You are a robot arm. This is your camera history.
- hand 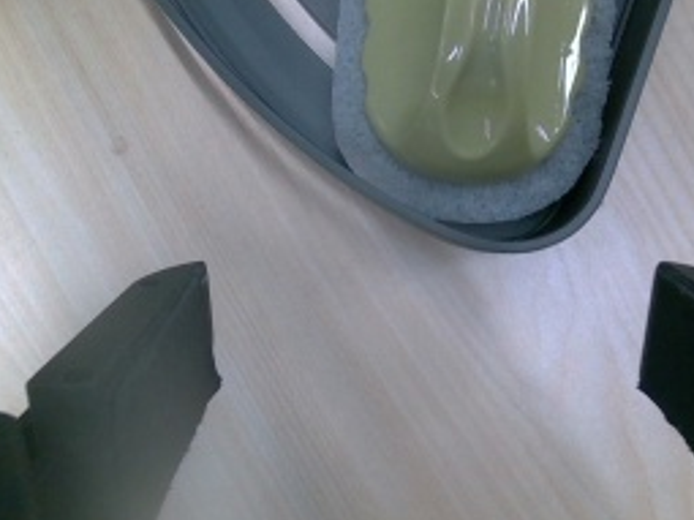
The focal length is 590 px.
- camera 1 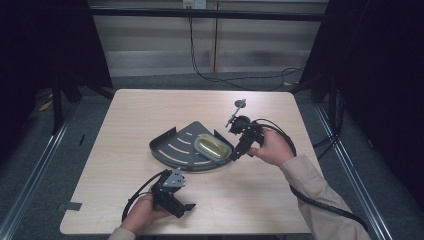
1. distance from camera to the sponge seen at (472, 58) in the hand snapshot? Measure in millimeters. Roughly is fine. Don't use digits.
One hundred fifty-two millimetres
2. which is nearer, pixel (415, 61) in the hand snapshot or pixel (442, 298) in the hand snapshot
Pixel (415, 61) in the hand snapshot
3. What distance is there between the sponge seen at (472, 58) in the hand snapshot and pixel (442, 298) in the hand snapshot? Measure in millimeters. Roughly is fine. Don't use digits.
Seventy-nine millimetres
